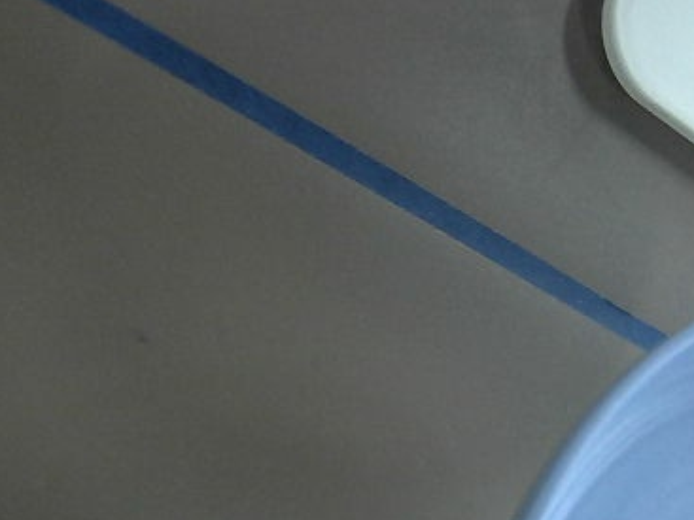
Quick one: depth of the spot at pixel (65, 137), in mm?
270 mm
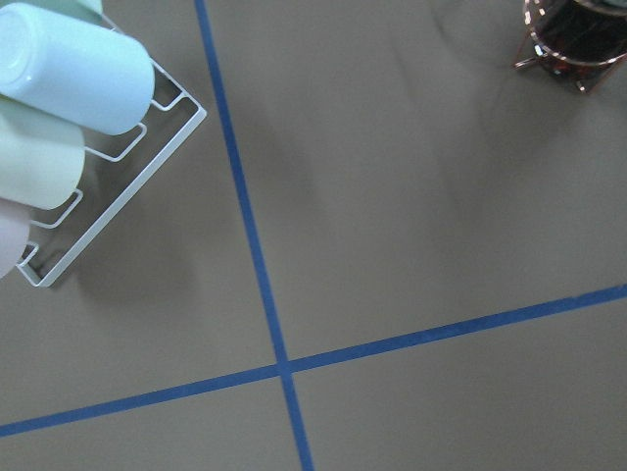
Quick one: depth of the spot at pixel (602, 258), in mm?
347 mm
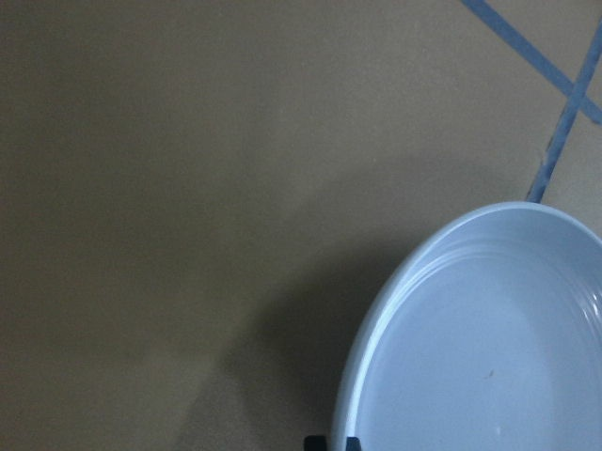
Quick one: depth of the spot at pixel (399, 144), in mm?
206 mm
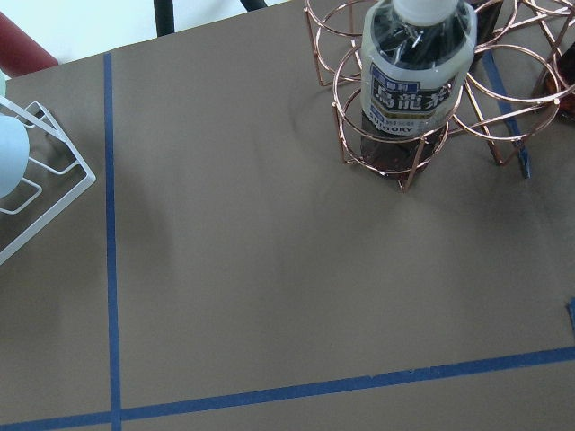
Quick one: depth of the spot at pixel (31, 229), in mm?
443 mm
